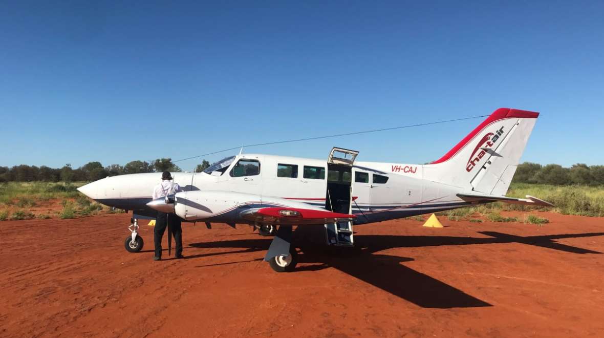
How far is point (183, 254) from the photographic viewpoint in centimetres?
920

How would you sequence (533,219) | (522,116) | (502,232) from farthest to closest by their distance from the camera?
1. (533,219)
2. (502,232)
3. (522,116)

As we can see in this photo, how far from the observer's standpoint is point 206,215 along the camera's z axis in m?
7.00

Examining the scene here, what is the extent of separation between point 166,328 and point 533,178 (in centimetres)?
6950

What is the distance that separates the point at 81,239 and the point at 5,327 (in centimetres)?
717

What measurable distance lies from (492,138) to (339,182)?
5.99 meters

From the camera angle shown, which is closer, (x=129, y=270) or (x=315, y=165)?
(x=129, y=270)

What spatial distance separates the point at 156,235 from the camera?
27.0 ft

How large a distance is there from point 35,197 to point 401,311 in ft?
102

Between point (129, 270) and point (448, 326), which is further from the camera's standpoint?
point (129, 270)

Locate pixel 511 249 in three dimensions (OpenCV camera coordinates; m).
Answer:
(7.12, 2.74, 10.64)

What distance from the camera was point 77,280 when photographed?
21.7 ft

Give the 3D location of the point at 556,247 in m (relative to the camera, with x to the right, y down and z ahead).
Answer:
(8.93, 2.75, 10.96)

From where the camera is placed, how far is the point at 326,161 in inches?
371

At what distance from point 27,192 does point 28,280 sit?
31136 mm

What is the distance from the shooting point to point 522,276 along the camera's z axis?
25.3 feet

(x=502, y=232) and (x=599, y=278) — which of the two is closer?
(x=599, y=278)

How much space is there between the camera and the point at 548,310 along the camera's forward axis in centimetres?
572

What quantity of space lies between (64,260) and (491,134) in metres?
13.7

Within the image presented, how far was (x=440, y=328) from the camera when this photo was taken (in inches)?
195

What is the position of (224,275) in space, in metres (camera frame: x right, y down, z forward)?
(-1.80, 2.48, 7.31)

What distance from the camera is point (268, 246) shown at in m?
10.6

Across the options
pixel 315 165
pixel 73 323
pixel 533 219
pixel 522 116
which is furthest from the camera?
pixel 533 219
